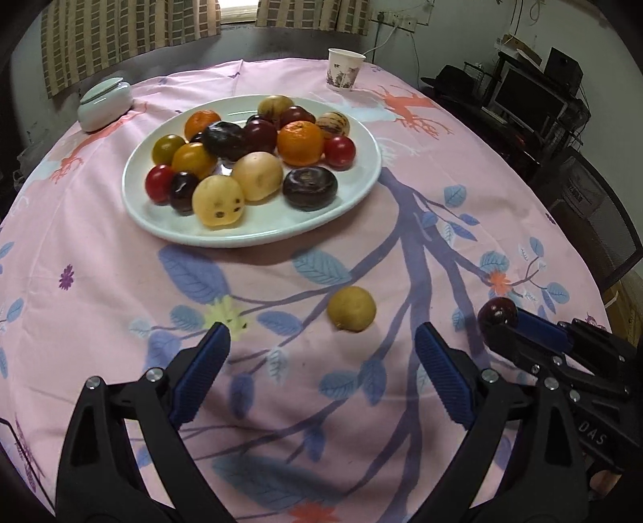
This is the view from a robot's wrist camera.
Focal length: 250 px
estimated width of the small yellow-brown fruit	29 mm
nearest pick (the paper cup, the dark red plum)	the dark red plum
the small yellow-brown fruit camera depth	137 mm
